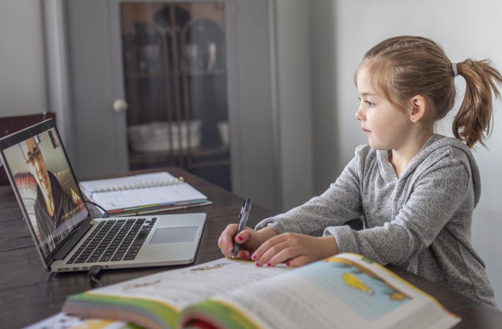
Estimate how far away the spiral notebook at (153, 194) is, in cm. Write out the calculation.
Endpoints: (79, 183), (211, 202)
True size ≈ 37.1 cm
Size in pixels = sqrt((211 - 79)^2 + (202 - 183)^2) = 133 px
Focal length ≈ 550 px
Distance = focal length * true size / size in pixels = 550 * 37.1 / 133 = 153.4 cm
